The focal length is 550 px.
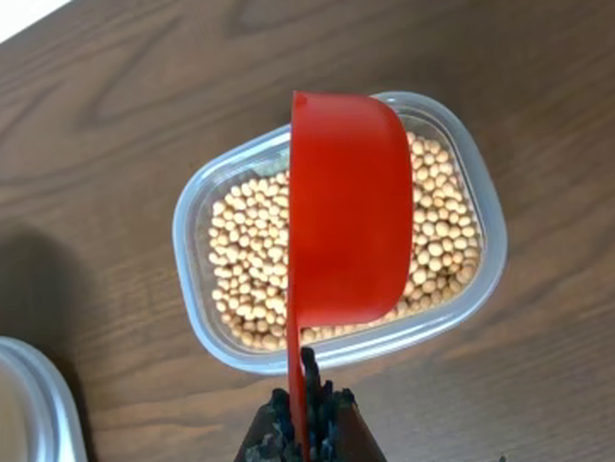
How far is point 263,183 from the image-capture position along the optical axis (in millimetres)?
304

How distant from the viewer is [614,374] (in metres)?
0.286

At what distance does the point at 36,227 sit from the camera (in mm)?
417

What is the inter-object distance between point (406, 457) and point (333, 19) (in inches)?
10.91

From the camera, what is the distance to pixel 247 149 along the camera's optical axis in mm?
290

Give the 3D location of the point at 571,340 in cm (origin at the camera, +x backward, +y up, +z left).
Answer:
(-29.5, -5.8, -14.0)

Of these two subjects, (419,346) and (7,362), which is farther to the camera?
(7,362)

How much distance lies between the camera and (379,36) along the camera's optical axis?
359 millimetres

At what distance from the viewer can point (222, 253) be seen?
301 mm

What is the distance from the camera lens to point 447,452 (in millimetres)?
304

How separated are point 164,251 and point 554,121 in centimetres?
25.8

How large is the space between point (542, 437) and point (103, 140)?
0.349m

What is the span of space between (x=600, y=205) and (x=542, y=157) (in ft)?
0.132

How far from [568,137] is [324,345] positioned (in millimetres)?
181

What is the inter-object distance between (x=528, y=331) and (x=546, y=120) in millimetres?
120

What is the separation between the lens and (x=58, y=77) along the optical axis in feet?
1.425

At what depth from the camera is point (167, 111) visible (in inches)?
15.65

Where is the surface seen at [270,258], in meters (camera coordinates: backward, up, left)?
(-0.295, -0.015, 0.020)

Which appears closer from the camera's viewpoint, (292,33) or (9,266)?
(292,33)

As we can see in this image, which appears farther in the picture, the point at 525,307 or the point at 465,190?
the point at 525,307

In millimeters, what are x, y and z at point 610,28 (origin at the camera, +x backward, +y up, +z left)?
(-318, 115, -171)

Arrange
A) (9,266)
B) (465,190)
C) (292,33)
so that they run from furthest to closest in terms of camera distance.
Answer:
(9,266), (292,33), (465,190)

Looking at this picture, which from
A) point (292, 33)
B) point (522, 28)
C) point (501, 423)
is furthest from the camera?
point (292, 33)
